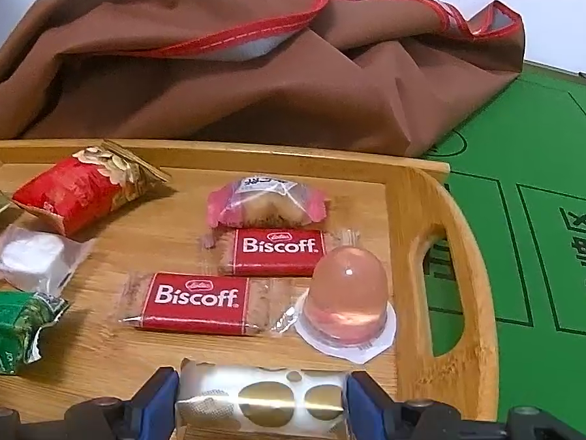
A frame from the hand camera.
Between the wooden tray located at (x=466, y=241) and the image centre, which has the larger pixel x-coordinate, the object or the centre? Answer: The object.
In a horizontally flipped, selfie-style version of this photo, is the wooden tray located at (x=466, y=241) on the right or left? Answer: Left.
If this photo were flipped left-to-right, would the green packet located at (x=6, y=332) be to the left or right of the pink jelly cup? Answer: Right.
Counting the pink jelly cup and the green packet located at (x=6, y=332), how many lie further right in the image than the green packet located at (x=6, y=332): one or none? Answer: One.
